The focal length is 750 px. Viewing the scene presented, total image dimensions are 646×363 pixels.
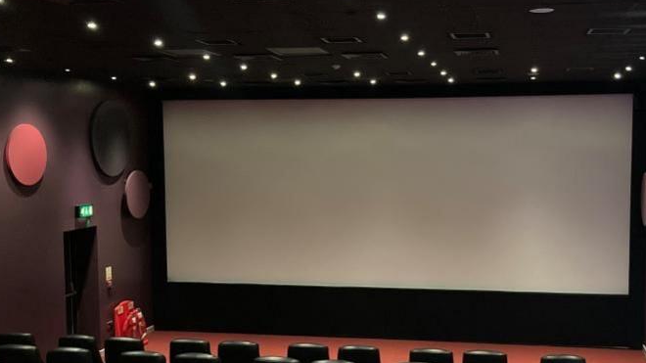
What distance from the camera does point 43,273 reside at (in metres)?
9.61

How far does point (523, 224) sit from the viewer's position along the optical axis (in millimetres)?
10939

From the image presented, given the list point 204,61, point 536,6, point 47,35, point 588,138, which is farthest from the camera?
point 588,138

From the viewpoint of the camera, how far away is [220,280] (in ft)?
40.3

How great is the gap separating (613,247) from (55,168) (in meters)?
7.78

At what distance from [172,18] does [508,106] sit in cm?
628

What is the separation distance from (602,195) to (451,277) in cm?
255

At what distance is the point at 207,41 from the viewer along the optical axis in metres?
7.18

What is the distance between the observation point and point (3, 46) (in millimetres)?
7550

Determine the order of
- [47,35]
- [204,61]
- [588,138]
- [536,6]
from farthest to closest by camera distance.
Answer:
[588,138] > [204,61] > [47,35] > [536,6]

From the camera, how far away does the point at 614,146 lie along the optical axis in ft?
34.5

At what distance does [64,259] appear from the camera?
10099 mm

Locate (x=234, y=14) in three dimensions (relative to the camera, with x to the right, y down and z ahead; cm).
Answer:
(-66, -127, 580)

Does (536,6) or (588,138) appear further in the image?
(588,138)

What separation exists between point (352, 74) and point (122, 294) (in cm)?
488

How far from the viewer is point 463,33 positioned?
257 inches

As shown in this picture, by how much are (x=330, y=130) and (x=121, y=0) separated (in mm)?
6504

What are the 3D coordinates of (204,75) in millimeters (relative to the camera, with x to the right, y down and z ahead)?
(-1561, -1393, 10115)

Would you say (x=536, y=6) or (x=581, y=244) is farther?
(x=581, y=244)

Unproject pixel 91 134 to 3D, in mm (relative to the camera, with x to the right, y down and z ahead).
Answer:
(-3184, -641, 10656)

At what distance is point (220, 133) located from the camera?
12.1m

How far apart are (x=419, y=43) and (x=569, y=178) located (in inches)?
183
